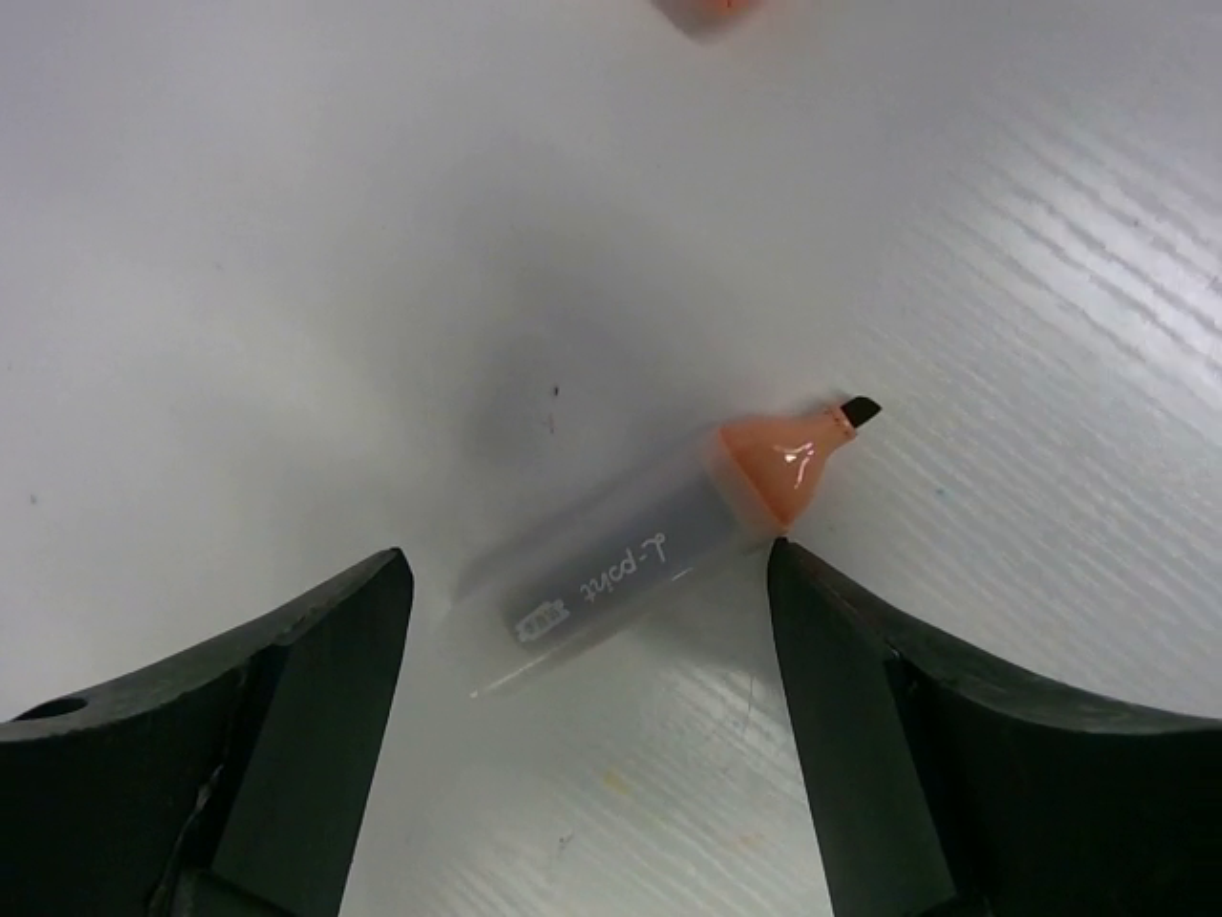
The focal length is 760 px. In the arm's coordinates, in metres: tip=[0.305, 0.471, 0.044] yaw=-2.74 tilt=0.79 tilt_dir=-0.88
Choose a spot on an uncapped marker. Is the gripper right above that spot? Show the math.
Uncapped marker: at (638, 551)
Going straight down, the gripper lands at: (601, 551)
Gap right in the picture ≈ 0.008 m
Gap up in the picture ≈ 0.000 m
Picture right, in the arm's axes = (cos(yaw), sin(yaw)) = (cos(-2.74), sin(-2.74)) = (-0.920, -0.391)
Picture up, in the arm's axes = (-sin(yaw), cos(yaw)) = (0.391, -0.920)
Move = gap right × picture right + gap up × picture up = 0.008 × (-0.920, -0.391) + 0.000 × (0.391, -0.920) = (-0.007, -0.003) m
Goal = tip + move = (0.305, 0.471) + (-0.007, -0.003) = (0.298, 0.468) m
Distance to move = √((-0.007)² + (-0.003)²) = 0.008 m
Lined up (within 0.02 m)? 0.008 < 0.02, so yes
